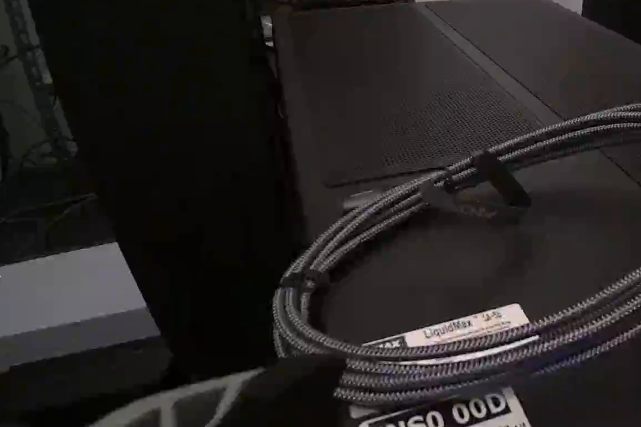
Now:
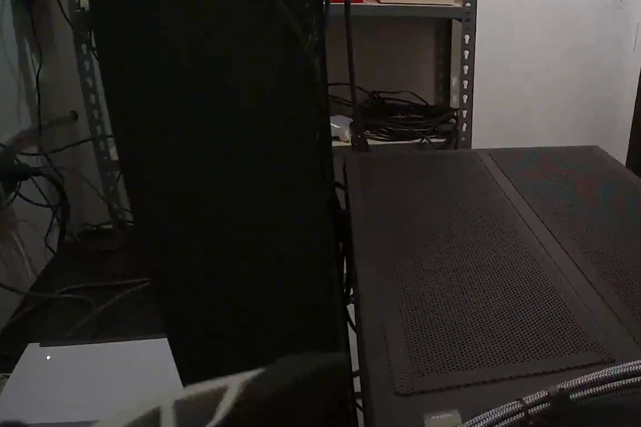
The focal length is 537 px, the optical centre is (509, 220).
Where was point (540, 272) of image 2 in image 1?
[480, 88]
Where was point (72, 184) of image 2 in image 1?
[9, 114]
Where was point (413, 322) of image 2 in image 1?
[344, 132]
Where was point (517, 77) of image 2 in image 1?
out of view
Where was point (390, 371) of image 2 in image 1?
[321, 169]
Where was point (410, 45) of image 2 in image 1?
out of view
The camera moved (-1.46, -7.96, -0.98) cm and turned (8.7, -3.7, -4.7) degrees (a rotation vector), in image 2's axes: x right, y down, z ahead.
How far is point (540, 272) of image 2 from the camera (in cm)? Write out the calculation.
Same point in image 1: (480, 88)
Lens distortion: small
Without the rotation = (480, 88) rotated by (-8.7, 3.7, 4.7) degrees = (522, 172)
Parallax in y = 172 − 272 = -100 px
Pixels from centre = 172 − 220 = -48 px
Depth = (focal length × move down − pixels from centre × move ahead) / parallax = (537 × (-7.96) − (-48) × (-0.98)) / (-100) = (-4274.52 − 47.04) / (-100) = -4321.56 / (-100) = 43.2 cm
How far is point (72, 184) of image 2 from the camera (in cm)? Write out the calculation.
Same point in image 1: (9, 114)
Lens distortion: too large to triangulate
Depth ≈ 138.3 cm
